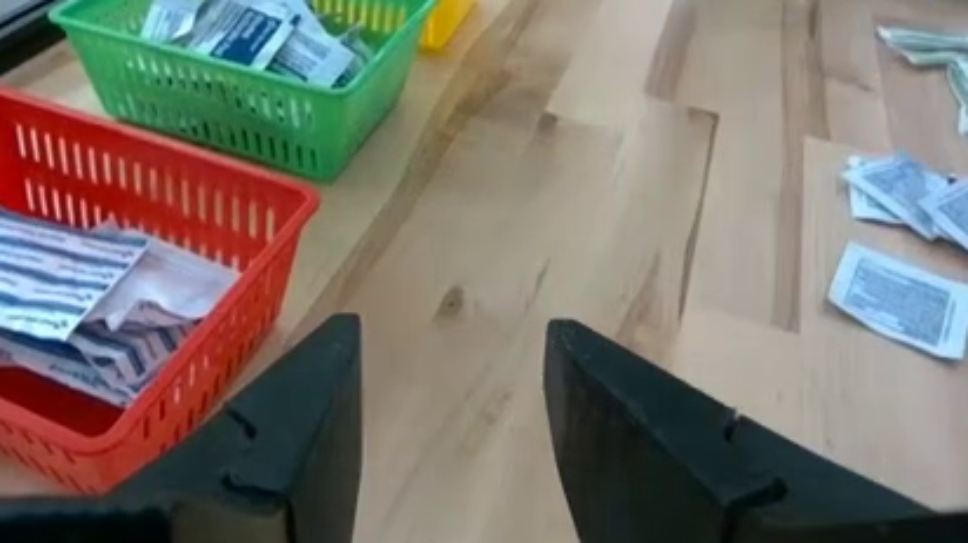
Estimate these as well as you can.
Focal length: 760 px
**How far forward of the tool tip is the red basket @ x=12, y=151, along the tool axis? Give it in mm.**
193 mm

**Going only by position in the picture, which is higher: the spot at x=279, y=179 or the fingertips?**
the spot at x=279, y=179

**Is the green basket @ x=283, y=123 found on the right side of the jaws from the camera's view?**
no

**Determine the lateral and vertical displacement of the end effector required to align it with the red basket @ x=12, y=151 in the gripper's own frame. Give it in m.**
left by 0.161 m, down by 0.023 m

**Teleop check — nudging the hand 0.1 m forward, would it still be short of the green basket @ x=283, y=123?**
yes

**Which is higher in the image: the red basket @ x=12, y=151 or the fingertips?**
the red basket @ x=12, y=151

